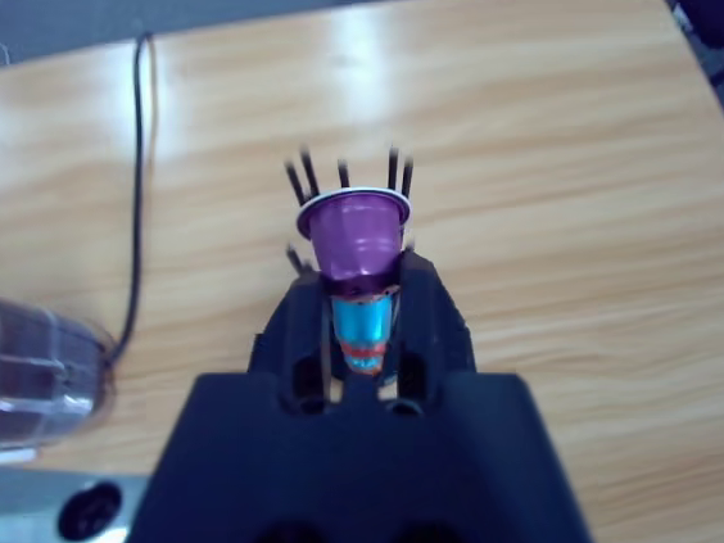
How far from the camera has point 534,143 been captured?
378 mm

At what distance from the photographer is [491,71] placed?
40.5 centimetres

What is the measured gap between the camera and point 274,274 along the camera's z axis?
1.130 ft

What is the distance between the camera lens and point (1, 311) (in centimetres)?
22.6

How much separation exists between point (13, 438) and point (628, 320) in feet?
1.526

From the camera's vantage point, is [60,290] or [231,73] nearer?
[60,290]

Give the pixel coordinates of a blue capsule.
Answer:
(363, 325)

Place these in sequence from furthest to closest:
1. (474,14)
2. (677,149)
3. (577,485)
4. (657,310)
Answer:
(474,14)
(677,149)
(657,310)
(577,485)

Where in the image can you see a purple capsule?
[353, 232]

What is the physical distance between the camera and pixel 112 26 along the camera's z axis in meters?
1.478

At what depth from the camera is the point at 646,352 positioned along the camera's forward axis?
314 millimetres

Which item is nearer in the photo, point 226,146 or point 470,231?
point 470,231

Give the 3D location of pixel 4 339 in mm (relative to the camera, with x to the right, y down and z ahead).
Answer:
(-212, 40, 220)

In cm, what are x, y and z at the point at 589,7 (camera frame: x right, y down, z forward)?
(25.4, -29.5, 43.0)

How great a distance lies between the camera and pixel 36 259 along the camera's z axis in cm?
35.4

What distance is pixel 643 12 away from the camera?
42.7 centimetres

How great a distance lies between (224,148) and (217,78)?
0.087m

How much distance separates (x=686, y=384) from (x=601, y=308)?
87 mm

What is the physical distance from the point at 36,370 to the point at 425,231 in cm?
30.8
